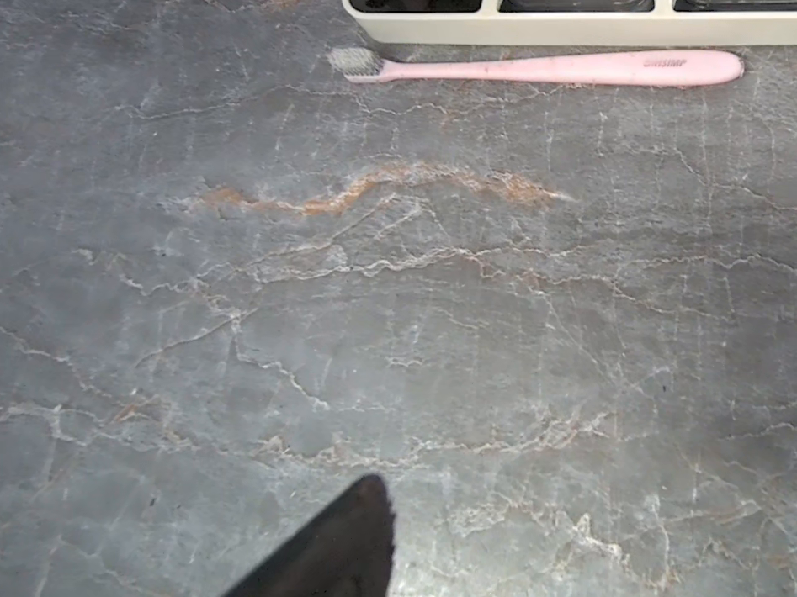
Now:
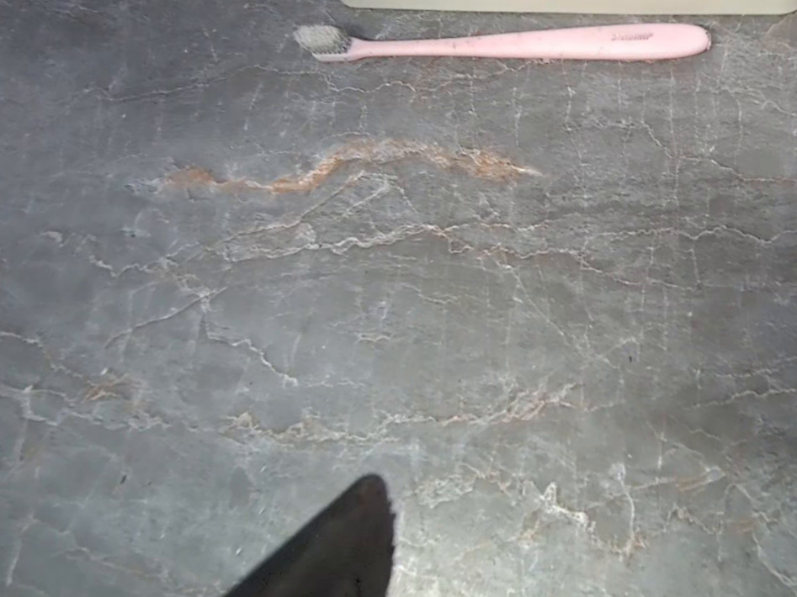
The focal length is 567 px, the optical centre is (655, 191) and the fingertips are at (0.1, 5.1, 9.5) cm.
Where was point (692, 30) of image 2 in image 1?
[724, 57]
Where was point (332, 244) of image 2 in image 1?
[363, 266]
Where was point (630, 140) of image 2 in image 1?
[663, 166]
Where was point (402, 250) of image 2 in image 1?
[433, 274]
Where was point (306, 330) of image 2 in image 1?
[337, 353]
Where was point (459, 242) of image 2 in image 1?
[491, 267]
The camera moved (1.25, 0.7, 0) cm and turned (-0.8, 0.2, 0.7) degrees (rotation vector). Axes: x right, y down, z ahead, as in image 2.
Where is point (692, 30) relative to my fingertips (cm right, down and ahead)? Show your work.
Match in image 1: (724, 57)
Lens distortion: small
Without the rotation = (724, 57) rotated by (0.8, -0.2, -0.7) degrees = (721, 48)
Disparity in x = 721 - 692 = 29 px
Pixels from centre = 721 - 655 = 66 px
Depth = (focal length · move right - pixels from centre · move ahead) / disparity = (567 · 1.25 - 66 · 0) / 29 = (708.75 - 0) / 29 = 708.75 / 29 = 24.4 cm
Right of the camera ≈ 1.6 cm
Down from the camera ≈ -6.5 cm
Offset = (right, down, depth) - fingertips = (1.6, -6.5, 24.4) - (0.1, 5.1, 9.5) = (1.5, -11.6, 14.9) cm
Between the fingers? no
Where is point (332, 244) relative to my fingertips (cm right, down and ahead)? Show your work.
Match in image 1: (363, 266)
Lens distortion: small
Without the rotation = (363, 266) rotated by (0.8, -0.2, -0.7) degrees = (362, 262)
Disparity in x = 362 - 332 = 30 px
Pixels from centre = 362 - 655 = -293 px
Depth = (focal length · move right - pixels from centre · move ahead) / disparity = (567 · 1.25 - (-293) · 0) / 30 = (708.75 - 0) / 30 = 708.75 / 30 = 23.6 cm
Right of the camera = (x - centre x) · depth / focal length = (332 - 655) · 23.6 / 567 = -13.4 cm
Down from the camera = (y - centre y) · depth / focal length = (244 - 191) · 23.6 / 567 = 2.2 cm
Offset = (right, down, depth) - fingertips = (-13.4, 2.2, 23.6) - (0.1, 5.1, 9.5) = (-13.5, -2.9, 14.1) cm
Between the fingers? no
